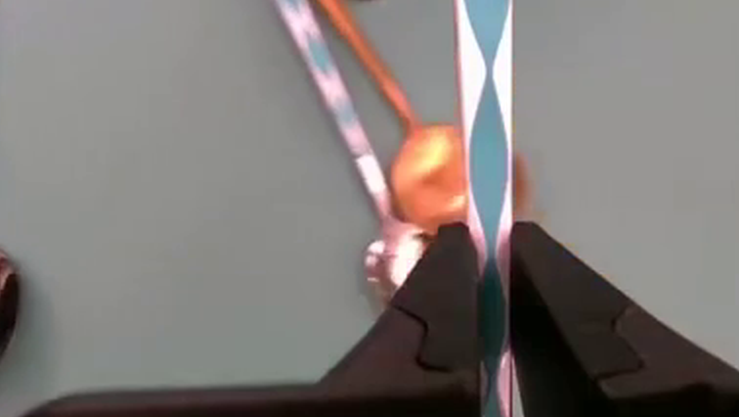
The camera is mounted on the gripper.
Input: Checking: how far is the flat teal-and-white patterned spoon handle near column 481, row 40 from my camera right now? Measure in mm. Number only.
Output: 86
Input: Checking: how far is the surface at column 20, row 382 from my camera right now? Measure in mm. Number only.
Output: 219
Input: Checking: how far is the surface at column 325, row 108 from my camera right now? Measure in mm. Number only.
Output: 247
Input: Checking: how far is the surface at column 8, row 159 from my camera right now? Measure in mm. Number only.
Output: 227
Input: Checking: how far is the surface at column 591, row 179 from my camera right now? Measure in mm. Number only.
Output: 262
